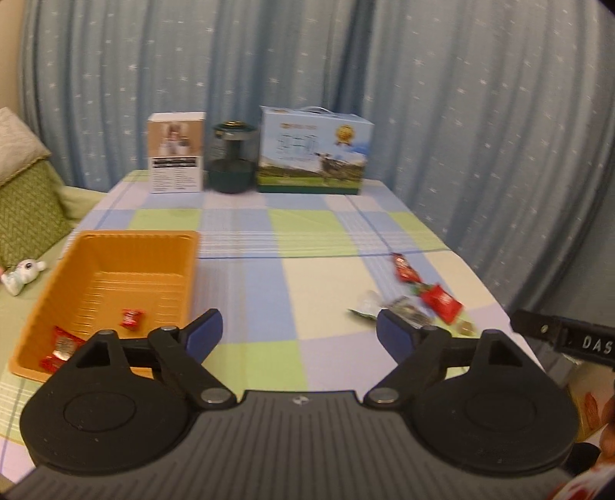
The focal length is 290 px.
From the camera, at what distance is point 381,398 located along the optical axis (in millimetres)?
58

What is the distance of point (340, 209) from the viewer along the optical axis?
2.236ft

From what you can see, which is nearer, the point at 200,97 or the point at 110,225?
the point at 110,225

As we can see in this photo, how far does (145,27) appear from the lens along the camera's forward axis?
703 millimetres

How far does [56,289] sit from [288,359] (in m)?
0.33

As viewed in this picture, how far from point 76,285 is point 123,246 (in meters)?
0.10

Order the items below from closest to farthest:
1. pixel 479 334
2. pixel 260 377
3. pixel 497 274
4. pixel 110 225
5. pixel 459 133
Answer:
pixel 260 377
pixel 479 334
pixel 110 225
pixel 459 133
pixel 497 274

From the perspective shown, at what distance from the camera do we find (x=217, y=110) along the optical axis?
87.9 cm

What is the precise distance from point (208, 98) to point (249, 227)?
0.58 metres

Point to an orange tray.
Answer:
[127, 240]

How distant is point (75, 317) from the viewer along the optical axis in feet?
0.99

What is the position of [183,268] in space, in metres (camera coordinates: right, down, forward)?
(-0.182, 0.039, 0.419)

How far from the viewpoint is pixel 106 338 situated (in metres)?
0.08

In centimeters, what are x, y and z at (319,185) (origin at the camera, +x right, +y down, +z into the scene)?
(4.8, -14.9, 73.3)

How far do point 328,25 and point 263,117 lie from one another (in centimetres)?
36.6

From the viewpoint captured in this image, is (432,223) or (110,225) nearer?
(110,225)

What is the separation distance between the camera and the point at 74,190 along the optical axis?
975 mm

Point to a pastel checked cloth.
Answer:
(307, 269)

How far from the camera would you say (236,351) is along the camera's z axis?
1.081 ft
